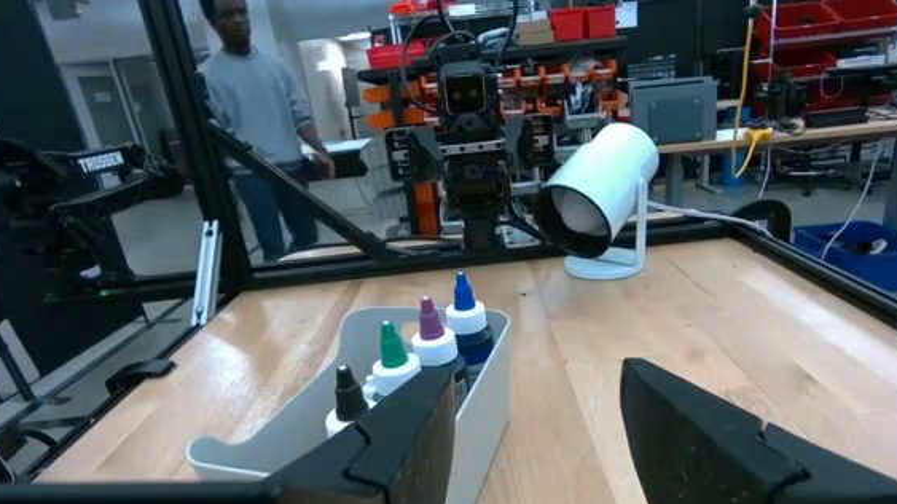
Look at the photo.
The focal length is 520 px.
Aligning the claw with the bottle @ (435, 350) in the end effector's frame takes 0.04 m to the left and 0.08 m down.
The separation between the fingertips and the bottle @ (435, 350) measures 0.19 m.
